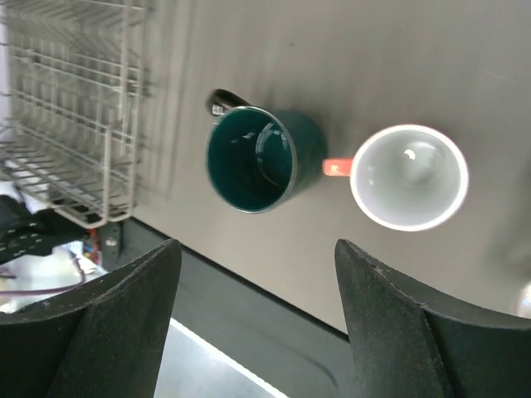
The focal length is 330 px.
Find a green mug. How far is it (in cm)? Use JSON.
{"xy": [266, 153], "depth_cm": 33.9}
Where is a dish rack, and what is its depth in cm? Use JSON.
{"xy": [69, 134], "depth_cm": 52.0}
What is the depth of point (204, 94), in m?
0.38
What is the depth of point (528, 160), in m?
0.24
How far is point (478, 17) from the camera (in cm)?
24.0
